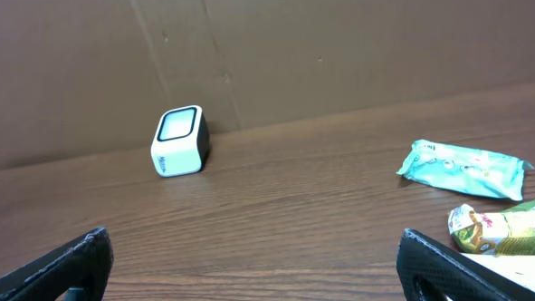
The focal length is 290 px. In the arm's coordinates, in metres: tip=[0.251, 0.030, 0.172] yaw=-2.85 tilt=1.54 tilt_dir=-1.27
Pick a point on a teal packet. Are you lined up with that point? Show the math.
Teal packet: at (460, 167)
Going straight down, the gripper lands: below the image
Offset right in the image ~ 0.201 m
Offset up in the image ~ 0.212 m
Image right, in the arm's axes = (cos(yaw), sin(yaw)) = (cos(-2.85), sin(-2.85)) = (-0.958, -0.287)
Image up, in the arm's axes = (-sin(yaw), cos(yaw)) = (0.287, -0.958)
Move = offset right * image right + offset up * image up = 0.201 * (-0.958, -0.287) + 0.212 * (0.287, -0.958) = (-0.132, -0.261) m
New position = tip + move = (0.251, 0.030) + (-0.132, -0.261) = (0.119, -0.231) m
Distance to move = sqrt((-0.132)**2 + (-0.261)**2) = 0.292 m
Lined up (within 0.02 m)? 0.292 >= 0.02, so no
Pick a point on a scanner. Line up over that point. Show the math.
Scanner: at (181, 141)
Going straight down, the gripper lands: below the image
Offset right in the image ~ -0.165 m
Offset up in the image ~ 0.387 m
Image right, in the arm's axes = (cos(yaw), sin(yaw)) = (cos(-2.85), sin(-2.85)) = (-0.958, -0.287)
Image up, in the arm's axes = (-sin(yaw), cos(yaw)) = (0.287, -0.958)
Move = offset right * image right + offset up * image up = -0.165 * (-0.958, -0.287) + 0.387 * (0.287, -0.958) = (0.269, -0.323) m
New position = tip + move = (0.251, 0.030) + (0.269, -0.323) = (0.520, -0.293) m
Distance to move = sqrt(0.269**2 + (-0.323)**2) = 0.420 m
Lined up to begin with (within 0.02 m)? 0.420 >= 0.02, so no
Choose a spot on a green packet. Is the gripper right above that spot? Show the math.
Green packet: at (497, 228)
Going straight down, the gripper lands: below the image
Offset right in the image ~ 0.169 m
Offset up in the image ~ 0.112 m
Image right, in the arm's axes = (cos(yaw), sin(yaw)) = (cos(-2.85), sin(-2.85)) = (-0.958, -0.287)
Image up, in the arm's axes = (-sin(yaw), cos(yaw)) = (0.287, -0.958)
Move = offset right * image right + offset up * image up = 0.169 * (-0.958, -0.287) + 0.112 * (0.287, -0.958) = (-0.130, -0.156) m
New position = tip + move = (0.251, 0.030) + (-0.130, -0.156) = (0.121, -0.126) m
Distance to move = sqrt((-0.130)**2 + (-0.156)**2) = 0.203 m
Lined up (within 0.02 m)? 0.203 >= 0.02, so no
